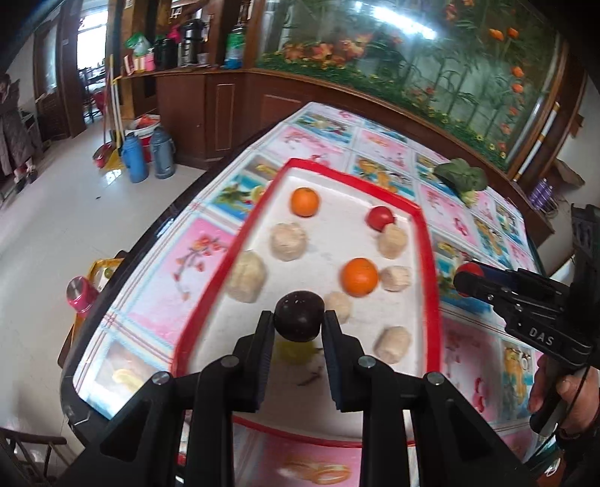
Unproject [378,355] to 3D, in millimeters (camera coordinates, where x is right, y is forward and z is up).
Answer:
(71, 180, -85)

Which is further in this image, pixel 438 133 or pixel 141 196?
pixel 141 196

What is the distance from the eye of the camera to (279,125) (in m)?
0.394

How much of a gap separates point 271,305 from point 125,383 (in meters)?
0.145

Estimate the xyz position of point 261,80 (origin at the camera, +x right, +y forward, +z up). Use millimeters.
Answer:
(-200, 1024, 1022)

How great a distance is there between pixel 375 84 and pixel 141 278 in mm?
1391

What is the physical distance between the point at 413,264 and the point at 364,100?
113.5cm

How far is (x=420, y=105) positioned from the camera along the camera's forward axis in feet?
3.109

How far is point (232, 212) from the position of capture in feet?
0.803

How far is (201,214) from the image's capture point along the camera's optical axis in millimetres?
229

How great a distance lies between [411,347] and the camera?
19.3 centimetres

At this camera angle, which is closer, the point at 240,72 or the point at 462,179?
the point at 462,179

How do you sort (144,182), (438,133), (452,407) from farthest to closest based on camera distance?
(144,182)
(438,133)
(452,407)

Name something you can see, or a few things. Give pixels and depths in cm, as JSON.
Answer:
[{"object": "yellowish-green fruit", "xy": [294, 350], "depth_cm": 16.0}, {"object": "red-rimmed tray", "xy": [428, 262], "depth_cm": 23.8}, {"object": "dark round fruit", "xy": [299, 317], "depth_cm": 11.3}, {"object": "red tomato", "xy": [380, 218], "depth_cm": 26.2}, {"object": "smaller orange", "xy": [305, 201], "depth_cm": 24.9}, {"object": "larger orange", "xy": [359, 276], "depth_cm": 19.8}]

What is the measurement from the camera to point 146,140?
1184 mm

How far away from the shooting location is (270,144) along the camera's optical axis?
0.343 m

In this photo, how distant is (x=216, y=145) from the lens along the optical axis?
4.397 feet

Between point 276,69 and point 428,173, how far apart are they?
112.2cm
